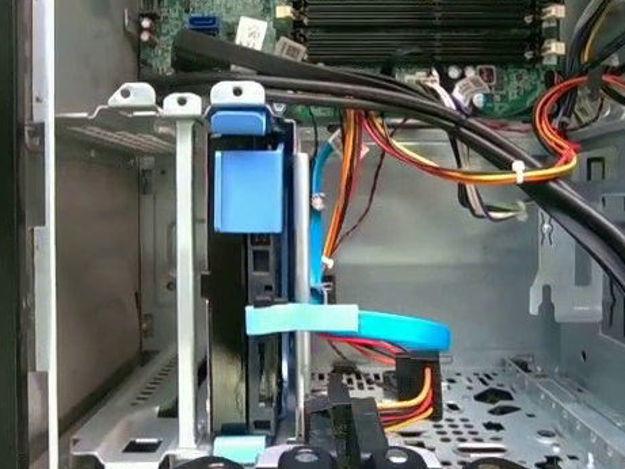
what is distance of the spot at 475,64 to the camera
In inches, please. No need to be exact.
12 in
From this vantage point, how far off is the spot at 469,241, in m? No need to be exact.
0.33 m
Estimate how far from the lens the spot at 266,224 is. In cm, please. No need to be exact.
17 cm
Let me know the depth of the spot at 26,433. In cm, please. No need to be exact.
16 cm
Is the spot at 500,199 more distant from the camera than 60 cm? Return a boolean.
False
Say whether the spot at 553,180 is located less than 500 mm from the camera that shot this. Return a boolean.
True
